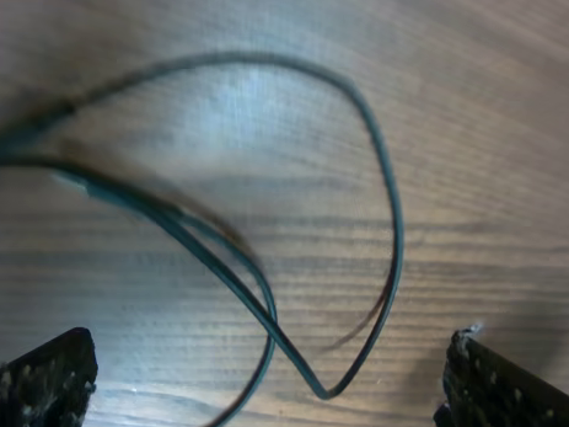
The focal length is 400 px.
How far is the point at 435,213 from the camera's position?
0.707ft

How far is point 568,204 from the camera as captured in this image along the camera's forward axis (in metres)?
0.24

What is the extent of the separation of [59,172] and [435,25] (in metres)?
0.18

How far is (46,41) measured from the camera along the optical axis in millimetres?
143

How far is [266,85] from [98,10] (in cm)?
6.9

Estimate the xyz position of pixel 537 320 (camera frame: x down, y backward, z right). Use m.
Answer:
(0.070, -0.263, 0.166)

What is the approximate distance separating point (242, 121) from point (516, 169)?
158 millimetres

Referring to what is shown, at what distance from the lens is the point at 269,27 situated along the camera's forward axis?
16.6 centimetres

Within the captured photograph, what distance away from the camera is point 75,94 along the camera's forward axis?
0.492 ft

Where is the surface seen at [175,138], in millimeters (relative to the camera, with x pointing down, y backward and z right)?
(-31, -165, -46)

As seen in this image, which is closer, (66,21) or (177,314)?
(66,21)

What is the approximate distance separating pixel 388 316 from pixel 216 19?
173mm

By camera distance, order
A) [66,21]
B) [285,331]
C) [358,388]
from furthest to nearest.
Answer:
[358,388], [285,331], [66,21]

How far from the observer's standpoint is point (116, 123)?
0.16 metres

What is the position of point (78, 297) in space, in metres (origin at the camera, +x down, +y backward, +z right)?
(0.036, -0.170, -0.089)

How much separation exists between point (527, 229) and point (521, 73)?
0.09 m

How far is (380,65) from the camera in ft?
0.60

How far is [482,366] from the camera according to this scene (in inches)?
3.18

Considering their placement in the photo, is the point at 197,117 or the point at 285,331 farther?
the point at 285,331

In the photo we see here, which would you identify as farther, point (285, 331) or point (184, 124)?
point (285, 331)

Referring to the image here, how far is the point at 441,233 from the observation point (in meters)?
0.22

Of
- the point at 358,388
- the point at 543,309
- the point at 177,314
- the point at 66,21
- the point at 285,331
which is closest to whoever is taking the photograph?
the point at 66,21

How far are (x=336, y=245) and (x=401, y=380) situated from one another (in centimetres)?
10.2
